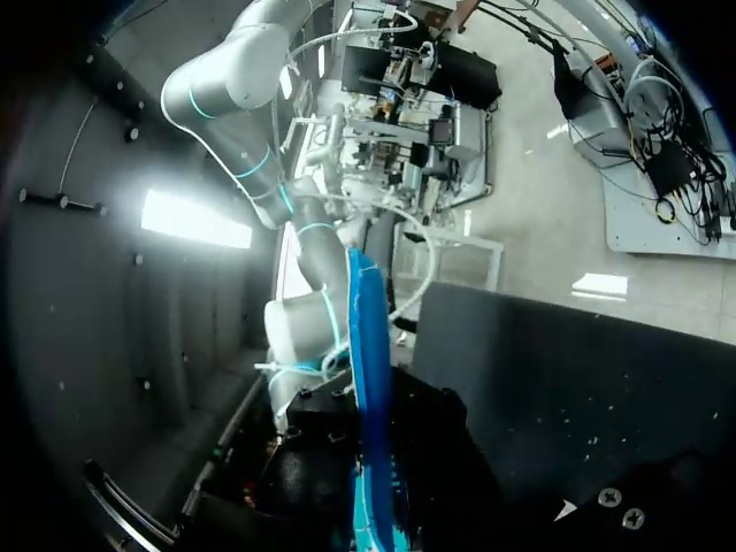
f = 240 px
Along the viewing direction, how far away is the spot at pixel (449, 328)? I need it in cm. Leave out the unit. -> 48.8
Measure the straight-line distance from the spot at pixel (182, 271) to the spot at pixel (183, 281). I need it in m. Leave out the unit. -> 0.141
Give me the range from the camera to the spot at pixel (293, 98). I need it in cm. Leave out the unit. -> 327.4
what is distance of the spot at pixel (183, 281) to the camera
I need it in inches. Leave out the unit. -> 100.5
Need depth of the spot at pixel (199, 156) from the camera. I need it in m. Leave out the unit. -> 2.042
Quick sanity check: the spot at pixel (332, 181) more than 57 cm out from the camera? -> Yep.
